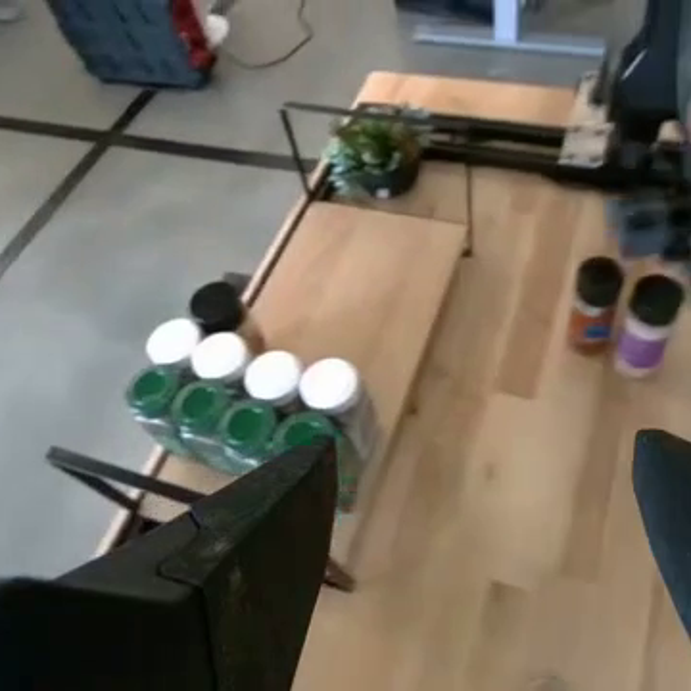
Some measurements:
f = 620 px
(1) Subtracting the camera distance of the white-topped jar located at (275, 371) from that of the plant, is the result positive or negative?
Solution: Positive.
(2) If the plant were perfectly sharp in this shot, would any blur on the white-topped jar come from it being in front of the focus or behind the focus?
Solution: In front of the focus.
